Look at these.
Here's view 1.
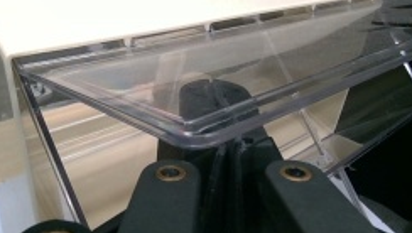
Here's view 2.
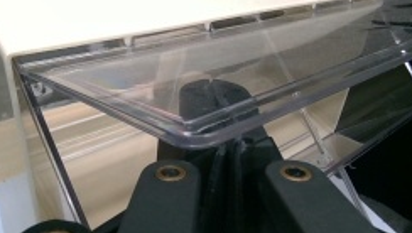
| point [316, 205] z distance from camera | 67 millimetres |
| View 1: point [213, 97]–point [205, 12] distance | 95 millimetres |
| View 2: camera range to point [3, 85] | 123 millimetres |
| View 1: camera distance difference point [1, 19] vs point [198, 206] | 63 millimetres |
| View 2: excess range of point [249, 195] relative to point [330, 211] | 21 millimetres |
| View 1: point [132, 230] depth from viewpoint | 60 millimetres |
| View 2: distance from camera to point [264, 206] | 80 millimetres |
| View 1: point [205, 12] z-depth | 174 millimetres |
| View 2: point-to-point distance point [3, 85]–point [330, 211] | 111 millimetres |
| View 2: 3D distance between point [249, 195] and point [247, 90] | 26 millimetres |
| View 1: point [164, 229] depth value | 60 millimetres |
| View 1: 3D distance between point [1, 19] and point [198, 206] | 110 millimetres |
